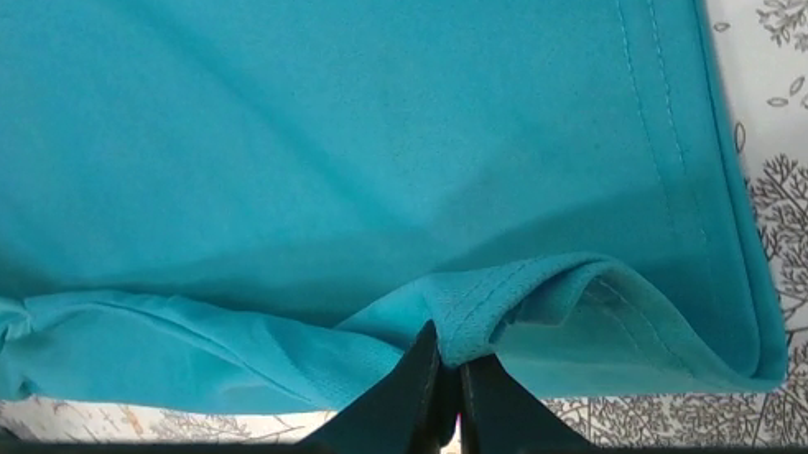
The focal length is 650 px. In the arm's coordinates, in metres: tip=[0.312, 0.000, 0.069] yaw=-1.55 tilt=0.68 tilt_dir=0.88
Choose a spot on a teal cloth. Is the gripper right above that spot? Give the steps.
Teal cloth: at (278, 106)
Going straight down, the gripper lands at: (550, 244)
Error right in the image ~ -0.103 m
Error up in the image ~ 0.030 m
Image right, in the arm's axes = (cos(yaw), sin(yaw)) = (cos(-1.55), sin(-1.55)) = (0.021, -1.000)
Image up, in the arm's axes = (-sin(yaw), cos(yaw)) = (1.000, 0.021)
Move = error right * image right + error up * image up = -0.103 * (0.021, -1.000) + 0.030 * (1.000, 0.021) = (0.028, 0.104) m
Goal = tip + move = (0.312, 0.000) + (0.028, 0.104) = (0.340, 0.104) m
Length of the move = sqrt(0.028**2 + 0.104**2) = 0.108 m
Lined up (within 0.02 m)? 0.108 >= 0.02, so no
